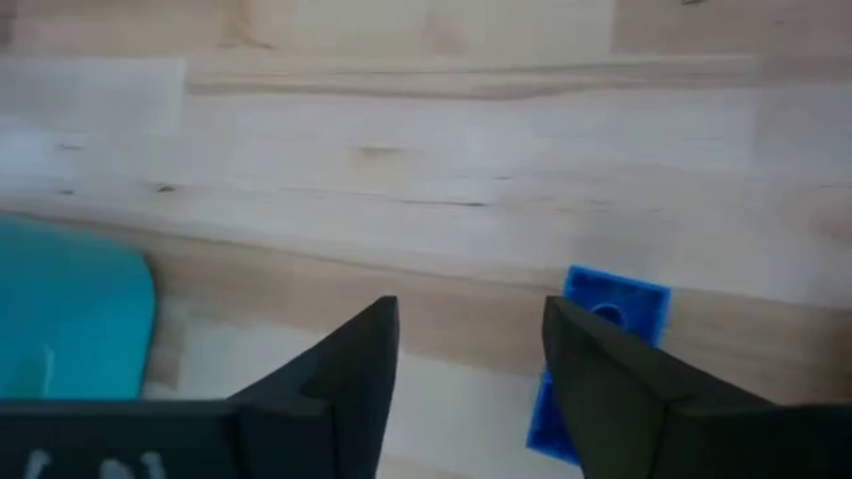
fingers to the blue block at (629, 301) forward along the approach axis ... 4 centimeters
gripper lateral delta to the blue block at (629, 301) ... right by 6 centimeters
